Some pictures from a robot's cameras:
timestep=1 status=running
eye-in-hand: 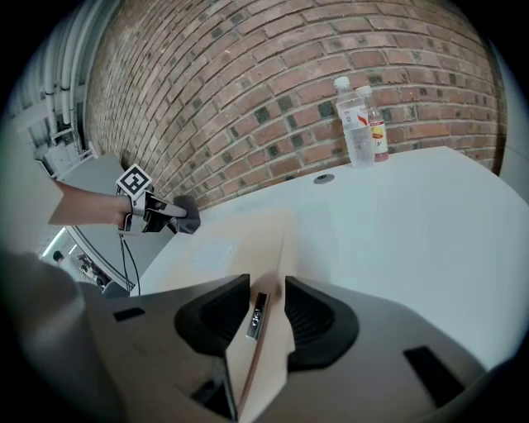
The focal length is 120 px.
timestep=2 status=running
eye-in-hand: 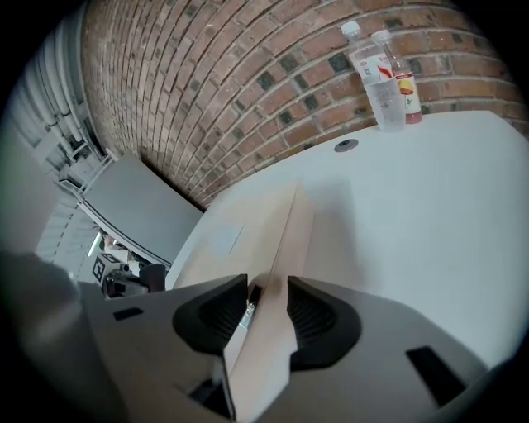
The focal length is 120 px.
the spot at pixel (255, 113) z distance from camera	32.5 cm
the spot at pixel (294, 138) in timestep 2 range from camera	35.7 cm
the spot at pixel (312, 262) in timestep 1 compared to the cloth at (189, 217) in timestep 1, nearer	The spot at pixel (312, 262) in timestep 1
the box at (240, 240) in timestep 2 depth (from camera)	14.1 cm
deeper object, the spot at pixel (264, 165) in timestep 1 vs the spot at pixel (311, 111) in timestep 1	The spot at pixel (264, 165) in timestep 1
